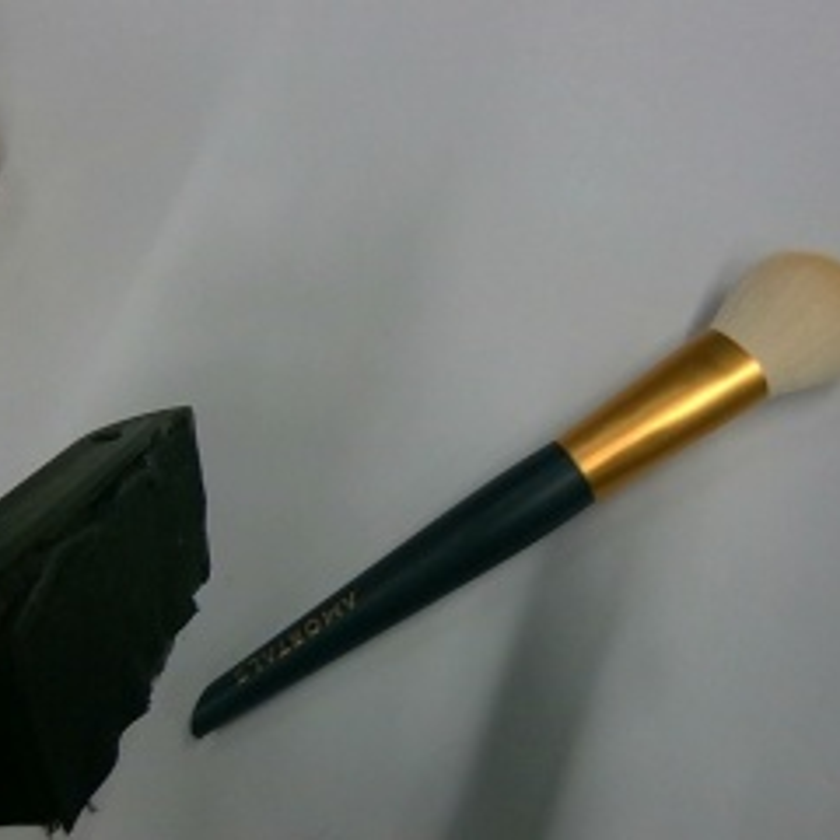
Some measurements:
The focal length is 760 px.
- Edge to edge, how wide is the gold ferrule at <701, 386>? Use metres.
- 0.017 m.
